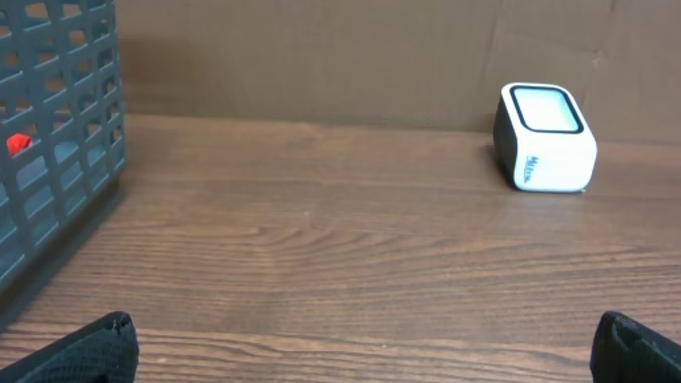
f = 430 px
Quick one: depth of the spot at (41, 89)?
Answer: around 11.0 inches
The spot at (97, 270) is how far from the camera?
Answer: around 13.5 inches
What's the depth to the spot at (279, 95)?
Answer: around 24.2 inches
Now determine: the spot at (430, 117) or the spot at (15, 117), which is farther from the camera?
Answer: the spot at (430, 117)
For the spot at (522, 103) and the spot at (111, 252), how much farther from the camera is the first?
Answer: around 4.7 inches
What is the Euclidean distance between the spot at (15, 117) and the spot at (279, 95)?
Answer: around 15.0 inches
